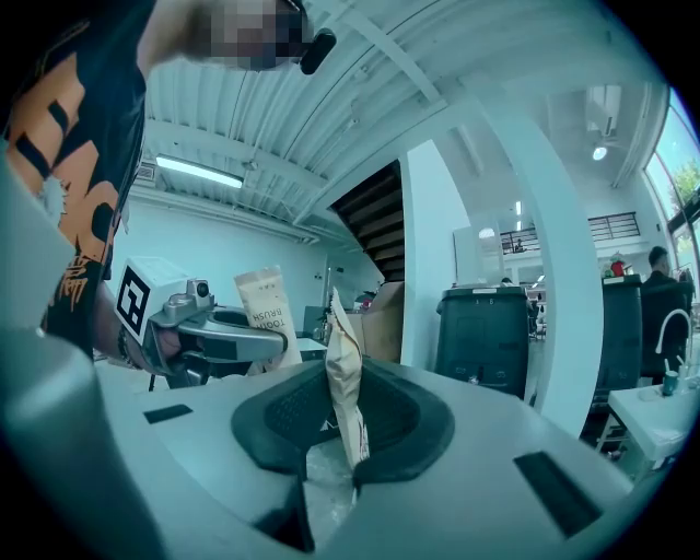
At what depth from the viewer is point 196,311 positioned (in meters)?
0.145

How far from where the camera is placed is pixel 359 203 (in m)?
2.583

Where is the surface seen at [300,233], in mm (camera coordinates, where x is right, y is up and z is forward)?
(-1089, 918, 3609)

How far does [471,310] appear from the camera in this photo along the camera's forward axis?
81.6 cm

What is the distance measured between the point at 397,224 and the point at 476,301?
6.487 ft

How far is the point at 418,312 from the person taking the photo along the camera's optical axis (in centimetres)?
108.2

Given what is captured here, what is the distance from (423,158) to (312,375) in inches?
97.72

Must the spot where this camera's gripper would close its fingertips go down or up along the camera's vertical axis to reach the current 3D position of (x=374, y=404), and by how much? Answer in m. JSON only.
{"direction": "down", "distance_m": 0.024}

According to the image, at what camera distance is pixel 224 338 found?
119 millimetres

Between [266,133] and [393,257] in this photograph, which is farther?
[393,257]

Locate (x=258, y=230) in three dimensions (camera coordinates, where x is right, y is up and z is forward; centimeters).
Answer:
(-202.8, 98.8, 340.0)

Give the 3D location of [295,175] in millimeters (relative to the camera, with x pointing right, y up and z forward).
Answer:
(-726, 1370, 2035)

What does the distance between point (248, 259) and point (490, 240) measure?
4156mm

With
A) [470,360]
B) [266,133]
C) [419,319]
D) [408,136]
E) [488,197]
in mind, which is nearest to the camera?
[470,360]

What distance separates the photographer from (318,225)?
3.549m

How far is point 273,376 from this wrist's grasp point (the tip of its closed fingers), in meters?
0.047

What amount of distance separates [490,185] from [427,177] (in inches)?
96.73

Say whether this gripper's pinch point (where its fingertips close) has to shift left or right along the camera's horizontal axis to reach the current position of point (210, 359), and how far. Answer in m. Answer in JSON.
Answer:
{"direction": "left", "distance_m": 0.118}

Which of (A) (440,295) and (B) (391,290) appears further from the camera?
(A) (440,295)

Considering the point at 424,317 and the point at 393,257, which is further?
the point at 393,257

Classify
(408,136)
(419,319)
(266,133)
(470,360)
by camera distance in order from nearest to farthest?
1. (470,360)
2. (419,319)
3. (408,136)
4. (266,133)

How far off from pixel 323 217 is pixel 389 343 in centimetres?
252.1

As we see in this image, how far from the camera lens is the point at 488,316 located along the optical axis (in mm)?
741

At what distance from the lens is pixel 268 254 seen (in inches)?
136.90

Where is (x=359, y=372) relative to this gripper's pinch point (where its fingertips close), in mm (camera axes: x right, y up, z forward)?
(14, -8, -15)

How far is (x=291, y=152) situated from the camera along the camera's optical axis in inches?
70.30

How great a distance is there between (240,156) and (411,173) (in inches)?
76.12
